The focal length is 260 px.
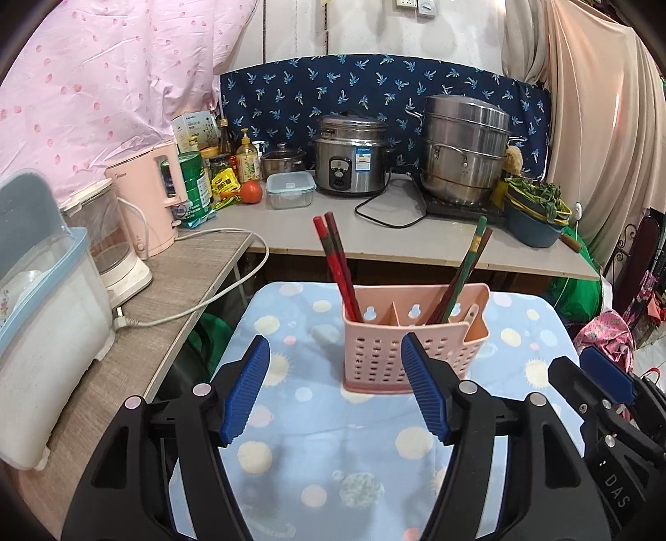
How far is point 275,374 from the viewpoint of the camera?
1.169 feet

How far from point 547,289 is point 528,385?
0.639 metres

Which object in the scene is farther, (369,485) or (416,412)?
(416,412)

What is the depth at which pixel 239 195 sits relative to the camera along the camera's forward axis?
0.769 metres

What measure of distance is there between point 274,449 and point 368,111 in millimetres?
1061

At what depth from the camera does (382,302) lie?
1.012 ft

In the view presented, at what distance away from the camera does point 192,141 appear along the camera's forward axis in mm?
669

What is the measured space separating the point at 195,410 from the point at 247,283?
25.77 inches

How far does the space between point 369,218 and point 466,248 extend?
0.881 ft

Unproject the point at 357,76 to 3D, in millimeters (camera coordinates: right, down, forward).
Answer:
(92, -739, 773)

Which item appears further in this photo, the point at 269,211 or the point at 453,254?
the point at 269,211

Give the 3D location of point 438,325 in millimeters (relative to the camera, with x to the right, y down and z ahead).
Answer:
(107, 57, 242)

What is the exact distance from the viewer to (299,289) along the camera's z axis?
1.705ft

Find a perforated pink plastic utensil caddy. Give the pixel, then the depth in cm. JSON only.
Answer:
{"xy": [378, 355], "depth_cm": 27.9}

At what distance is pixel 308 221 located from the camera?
675 mm

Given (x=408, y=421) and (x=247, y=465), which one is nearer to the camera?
(x=247, y=465)

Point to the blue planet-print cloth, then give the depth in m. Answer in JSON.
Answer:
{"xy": [333, 458], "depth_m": 0.252}

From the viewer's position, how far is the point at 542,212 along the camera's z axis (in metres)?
0.508

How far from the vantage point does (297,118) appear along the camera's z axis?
3.032ft
